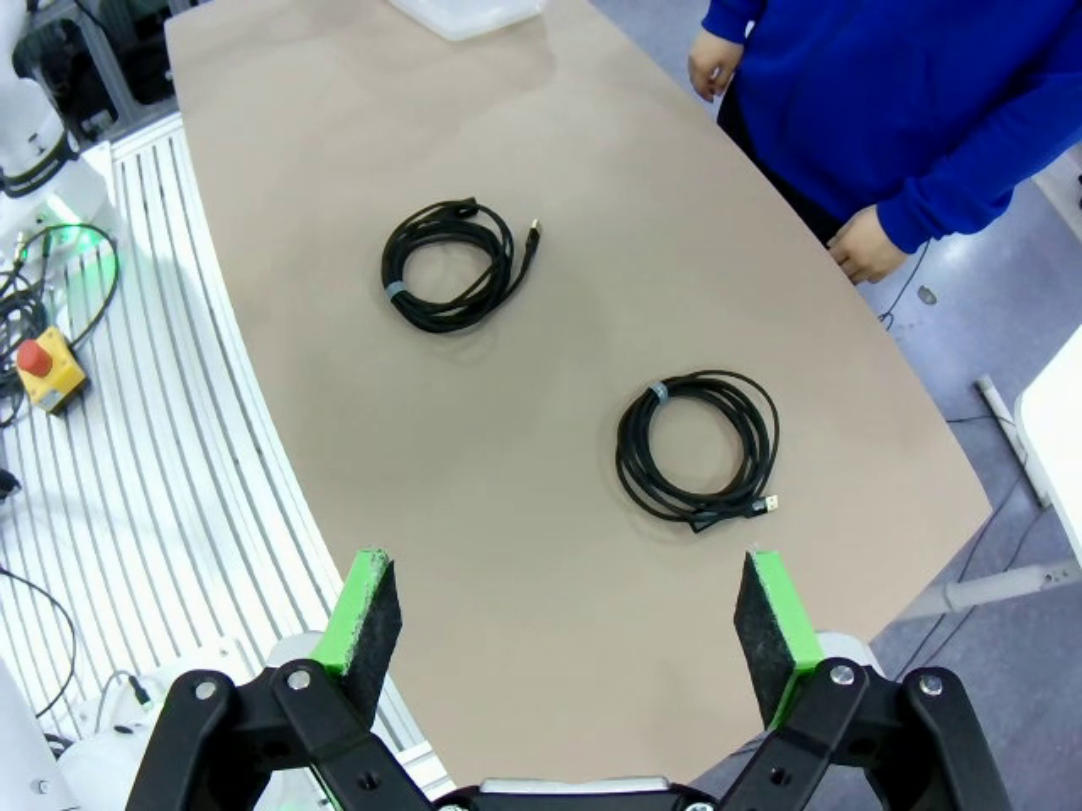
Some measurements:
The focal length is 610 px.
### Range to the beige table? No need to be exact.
around 61 cm

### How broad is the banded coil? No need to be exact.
around 13 cm

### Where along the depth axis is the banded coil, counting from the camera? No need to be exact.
around 56 cm

